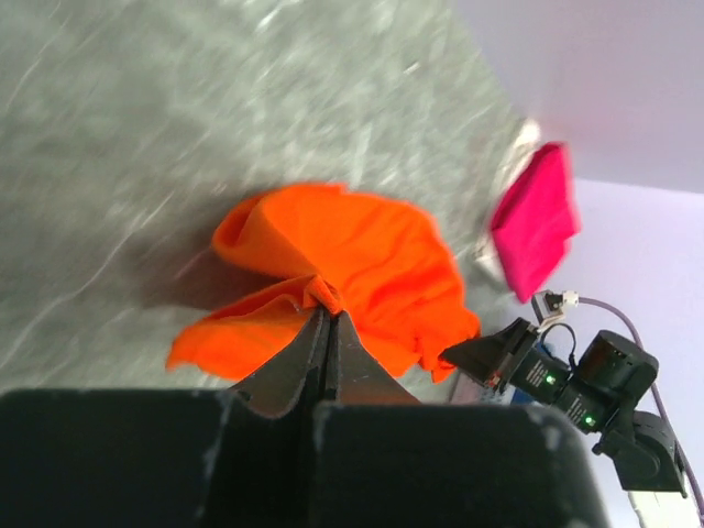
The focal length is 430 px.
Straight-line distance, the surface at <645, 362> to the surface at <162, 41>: 0.535 metres.
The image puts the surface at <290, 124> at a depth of 0.333 metres.
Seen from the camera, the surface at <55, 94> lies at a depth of 0.211 metres.
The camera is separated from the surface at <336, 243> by 0.393 metres.
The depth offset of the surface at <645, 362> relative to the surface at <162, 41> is 0.221 metres.
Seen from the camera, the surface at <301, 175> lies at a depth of 0.356 metres.
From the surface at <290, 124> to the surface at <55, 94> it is 0.160 metres.
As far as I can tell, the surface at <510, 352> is 0.532 metres from the camera.
